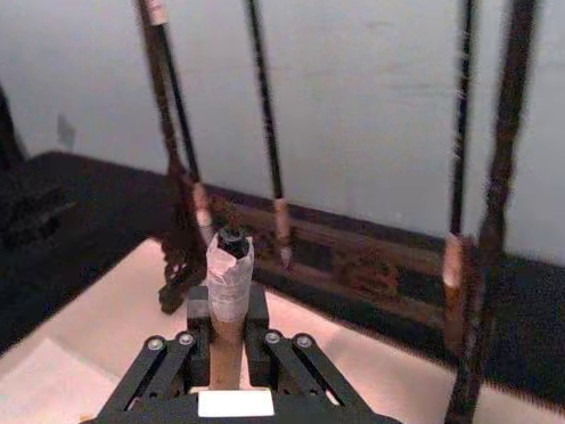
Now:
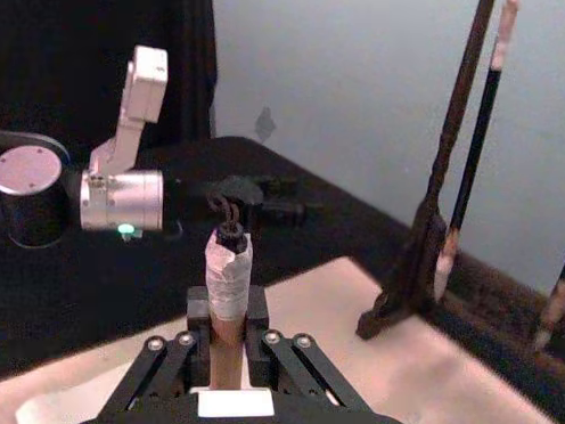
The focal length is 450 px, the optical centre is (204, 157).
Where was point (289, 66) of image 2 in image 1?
[62, 67]
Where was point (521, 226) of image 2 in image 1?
[285, 153]
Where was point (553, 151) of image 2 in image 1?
[280, 79]
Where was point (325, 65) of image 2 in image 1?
[89, 56]
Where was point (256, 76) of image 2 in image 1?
[39, 86]
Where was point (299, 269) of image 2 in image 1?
[106, 267]
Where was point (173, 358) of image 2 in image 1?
on the gripper
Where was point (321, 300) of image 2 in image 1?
[128, 290]
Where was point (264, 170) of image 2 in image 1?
[73, 177]
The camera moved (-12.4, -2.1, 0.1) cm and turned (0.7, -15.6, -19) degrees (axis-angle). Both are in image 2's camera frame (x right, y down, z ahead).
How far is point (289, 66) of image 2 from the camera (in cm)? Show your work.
In image 1: (62, 67)
Lens distortion: small
Corrected for the turn = (62, 67) rotated by (-0.7, 15.6, 19) degrees = (221, 56)
Shift in x = 221 - 289 = -68 px
Pixels from centre = 221 - 204 = 17 px
Depth = (focal length × move right - pixels from centre × move ahead) / shift = (450 × (-12.4) - 17 × 0.1) / (-68) = (-5580 - 1.7) / (-68) = -5581.7 / (-68) = 82.1 cm
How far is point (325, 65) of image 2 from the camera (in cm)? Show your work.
In image 1: (89, 56)
Lens distortion: small
Corrected for the turn = (89, 56) rotated by (-0.7, 15.6, 19) degrees = (249, 53)
Shift in x = 249 - 325 = -76 px
Pixels from centre = 249 - 204 = 45 px
Depth = (focal length × move right - pixels from centre × move ahead) / shift = (450 × (-12.4) - 45 × 0.1) / (-76) = (-5580 - 4.5) / (-76) = -5584.5 / (-76) = 73.5 cm
